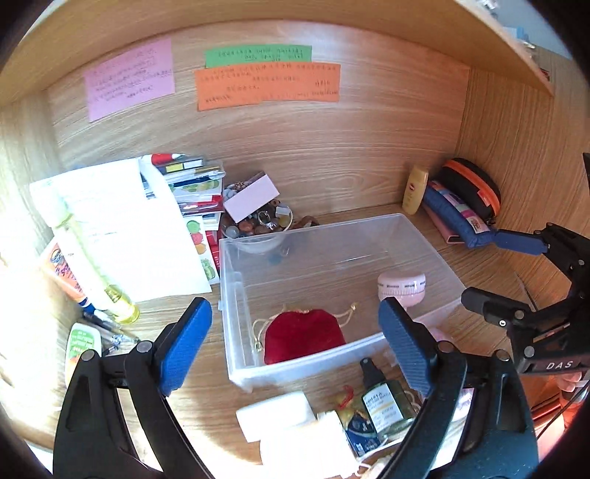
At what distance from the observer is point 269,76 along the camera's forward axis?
25.4cm

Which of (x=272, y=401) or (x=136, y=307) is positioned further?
(x=136, y=307)

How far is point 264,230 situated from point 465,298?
24.8 centimetres

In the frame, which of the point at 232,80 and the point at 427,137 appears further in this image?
the point at 427,137

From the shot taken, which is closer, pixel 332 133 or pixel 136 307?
pixel 136 307

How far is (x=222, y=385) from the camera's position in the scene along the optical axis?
0.20 meters

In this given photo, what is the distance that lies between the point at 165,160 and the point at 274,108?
0.565 ft

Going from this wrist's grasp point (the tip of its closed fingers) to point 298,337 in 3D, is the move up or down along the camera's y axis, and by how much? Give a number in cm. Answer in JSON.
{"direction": "down", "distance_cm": 6.2}

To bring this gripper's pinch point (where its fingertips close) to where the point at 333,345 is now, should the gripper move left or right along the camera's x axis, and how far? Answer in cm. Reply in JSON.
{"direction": "right", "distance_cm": 3.8}

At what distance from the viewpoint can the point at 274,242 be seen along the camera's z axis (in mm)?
287

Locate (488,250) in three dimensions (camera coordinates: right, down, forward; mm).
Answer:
(406, 26, 346)

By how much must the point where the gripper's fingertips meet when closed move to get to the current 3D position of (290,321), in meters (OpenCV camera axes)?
(-0.005, 0.052, 0.095)

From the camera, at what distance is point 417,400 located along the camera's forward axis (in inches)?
6.87

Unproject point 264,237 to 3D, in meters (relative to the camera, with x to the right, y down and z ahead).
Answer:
(-0.037, -0.001, 0.272)

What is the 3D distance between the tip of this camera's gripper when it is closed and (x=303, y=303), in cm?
16.1

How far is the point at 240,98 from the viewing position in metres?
0.27

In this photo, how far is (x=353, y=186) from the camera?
0.41 meters

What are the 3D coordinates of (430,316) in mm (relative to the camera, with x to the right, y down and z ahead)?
(136, 79, 189)

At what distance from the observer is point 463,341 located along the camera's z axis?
0.22 meters

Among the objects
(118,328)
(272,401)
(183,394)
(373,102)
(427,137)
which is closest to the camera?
(272,401)

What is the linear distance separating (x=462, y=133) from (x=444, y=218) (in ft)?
0.72

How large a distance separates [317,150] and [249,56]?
186 mm

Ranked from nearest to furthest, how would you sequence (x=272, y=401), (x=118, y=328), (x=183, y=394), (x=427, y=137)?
(x=272, y=401), (x=183, y=394), (x=118, y=328), (x=427, y=137)

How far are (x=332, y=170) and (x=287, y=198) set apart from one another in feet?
0.31

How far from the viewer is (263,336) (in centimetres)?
24.7

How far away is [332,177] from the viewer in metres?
0.39

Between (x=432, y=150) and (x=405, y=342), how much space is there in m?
0.47
